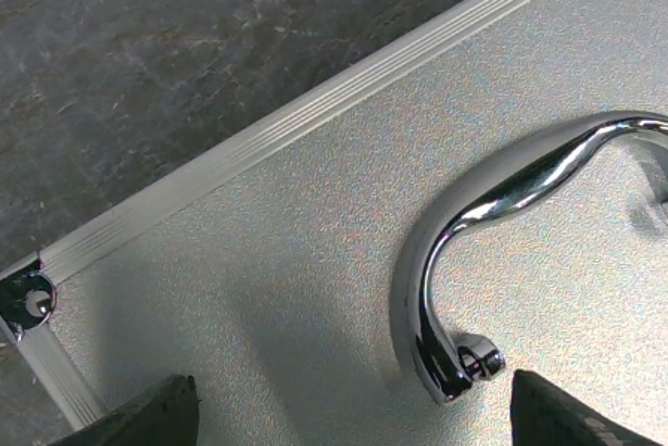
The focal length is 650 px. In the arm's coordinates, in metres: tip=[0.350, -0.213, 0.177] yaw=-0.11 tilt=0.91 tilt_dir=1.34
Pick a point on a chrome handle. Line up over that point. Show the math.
Chrome handle: at (504, 187)
Spot straight below the gripper: (346, 381)
Gap right in the image ≈ 0.039 m
Gap up in the image ≈ 0.048 m
Image right, in the arm's axes = (cos(yaw), sin(yaw)) = (cos(-0.11), sin(-0.11)) = (0.994, -0.110)
Image up, in the arm's axes = (-sin(yaw), cos(yaw)) = (0.110, 0.994)
Move = gap right × image right + gap up × image up = 0.039 × (0.994, -0.110) + 0.048 × (0.110, 0.994) = (0.044, 0.043) m
Goal = tip + move = (0.350, -0.213) + (0.044, 0.043) = (0.394, -0.170) m
Length of the move = √(0.044² + 0.043²) = 0.062 m
Already lined up (within 0.02 m)? 0.062 ≥ 0.02, so no
